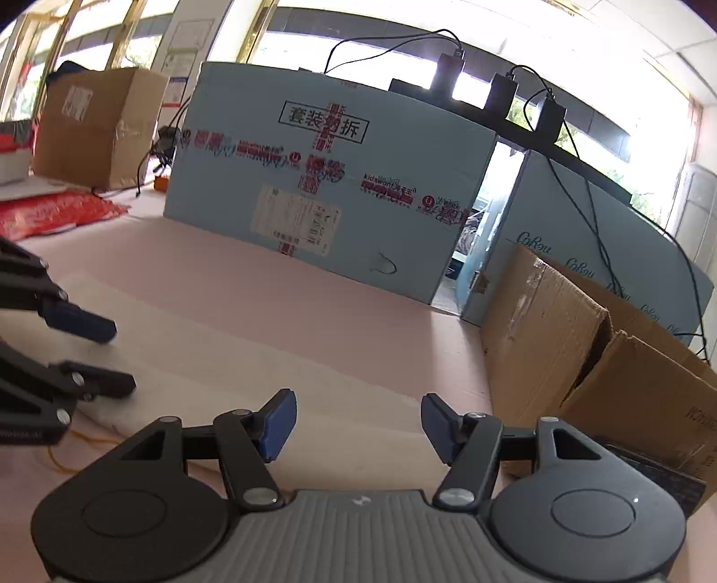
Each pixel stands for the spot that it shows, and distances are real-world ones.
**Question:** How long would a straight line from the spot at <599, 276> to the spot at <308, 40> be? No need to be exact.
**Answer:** 2670mm

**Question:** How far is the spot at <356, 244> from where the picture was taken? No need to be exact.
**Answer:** 472mm

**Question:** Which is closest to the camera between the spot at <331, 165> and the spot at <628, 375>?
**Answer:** the spot at <628, 375>

